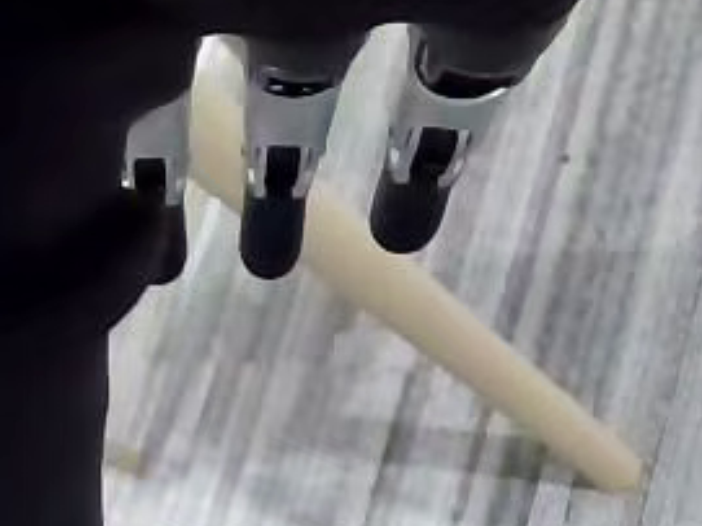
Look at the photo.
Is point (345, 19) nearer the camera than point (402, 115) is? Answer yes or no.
Yes.
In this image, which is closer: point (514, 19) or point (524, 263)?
point (514, 19)
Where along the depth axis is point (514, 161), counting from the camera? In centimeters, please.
56.6
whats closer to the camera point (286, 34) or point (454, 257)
point (286, 34)
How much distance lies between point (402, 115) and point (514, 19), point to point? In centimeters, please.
6.7
